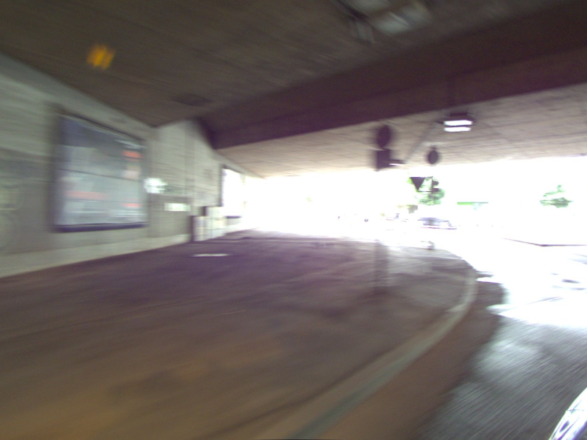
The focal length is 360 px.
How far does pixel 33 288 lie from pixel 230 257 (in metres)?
5.03

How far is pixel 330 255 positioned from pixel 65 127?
25.1 ft

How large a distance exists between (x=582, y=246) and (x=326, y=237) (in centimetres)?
1117

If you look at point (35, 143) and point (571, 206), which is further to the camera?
point (571, 206)

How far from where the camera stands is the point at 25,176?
7695 mm

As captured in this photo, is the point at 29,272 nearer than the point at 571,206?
Yes

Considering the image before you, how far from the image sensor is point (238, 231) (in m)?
21.6

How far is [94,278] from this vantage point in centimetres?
720

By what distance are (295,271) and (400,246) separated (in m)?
7.80

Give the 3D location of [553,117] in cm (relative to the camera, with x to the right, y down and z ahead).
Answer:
(803, -306, 1113)

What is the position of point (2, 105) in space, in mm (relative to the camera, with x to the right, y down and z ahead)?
(-5682, -2166, 7170)

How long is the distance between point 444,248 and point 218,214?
1065 cm

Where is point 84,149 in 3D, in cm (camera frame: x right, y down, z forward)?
(-529, -172, 928)

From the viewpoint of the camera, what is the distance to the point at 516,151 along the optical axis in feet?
54.0

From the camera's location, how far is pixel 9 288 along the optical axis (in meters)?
6.20

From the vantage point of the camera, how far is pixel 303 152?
18597 mm

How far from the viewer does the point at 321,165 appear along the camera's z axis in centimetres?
2295

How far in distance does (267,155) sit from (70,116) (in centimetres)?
1158

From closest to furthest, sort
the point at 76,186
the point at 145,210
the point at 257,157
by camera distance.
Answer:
the point at 76,186
the point at 145,210
the point at 257,157

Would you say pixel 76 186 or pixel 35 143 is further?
pixel 76 186

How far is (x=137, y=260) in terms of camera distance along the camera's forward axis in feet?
32.0

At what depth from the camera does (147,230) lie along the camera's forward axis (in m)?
12.4

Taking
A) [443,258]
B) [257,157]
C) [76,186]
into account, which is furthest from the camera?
[257,157]
